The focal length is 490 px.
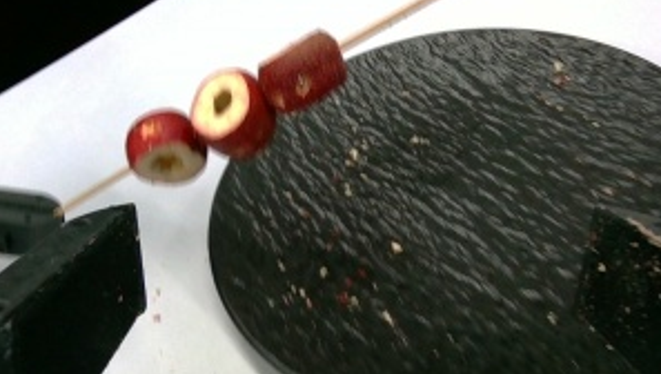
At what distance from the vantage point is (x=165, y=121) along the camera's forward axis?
0.174 m

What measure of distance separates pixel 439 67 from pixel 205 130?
0.146m

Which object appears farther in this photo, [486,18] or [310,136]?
[486,18]

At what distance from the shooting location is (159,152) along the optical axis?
0.575 ft

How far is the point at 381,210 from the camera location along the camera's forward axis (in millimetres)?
215

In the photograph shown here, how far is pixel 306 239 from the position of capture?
21.2 cm

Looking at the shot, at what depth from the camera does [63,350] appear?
0.066 meters

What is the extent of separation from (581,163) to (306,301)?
12.6cm

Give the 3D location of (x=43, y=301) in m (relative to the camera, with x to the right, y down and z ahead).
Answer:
(-0.038, 0.015, 0.063)

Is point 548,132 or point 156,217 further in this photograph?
point 156,217

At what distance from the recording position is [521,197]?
0.654 ft

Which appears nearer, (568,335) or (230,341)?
(568,335)

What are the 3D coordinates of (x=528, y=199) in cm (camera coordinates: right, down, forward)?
(8.0, 0.5, 19.8)

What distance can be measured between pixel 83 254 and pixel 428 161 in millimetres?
176

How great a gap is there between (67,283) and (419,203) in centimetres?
16.3

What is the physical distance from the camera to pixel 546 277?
0.170 metres

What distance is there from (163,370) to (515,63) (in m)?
0.220

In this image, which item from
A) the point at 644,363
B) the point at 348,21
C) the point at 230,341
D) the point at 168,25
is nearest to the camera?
the point at 644,363

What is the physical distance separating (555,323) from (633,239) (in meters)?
0.082

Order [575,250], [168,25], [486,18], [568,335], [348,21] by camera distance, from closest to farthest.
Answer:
[568,335] < [575,250] < [486,18] < [348,21] < [168,25]

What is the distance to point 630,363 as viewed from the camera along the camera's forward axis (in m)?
0.083

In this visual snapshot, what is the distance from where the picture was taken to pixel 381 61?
0.895ft

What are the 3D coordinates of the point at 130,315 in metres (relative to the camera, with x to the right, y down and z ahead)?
(-0.036, 0.023, 0.085)
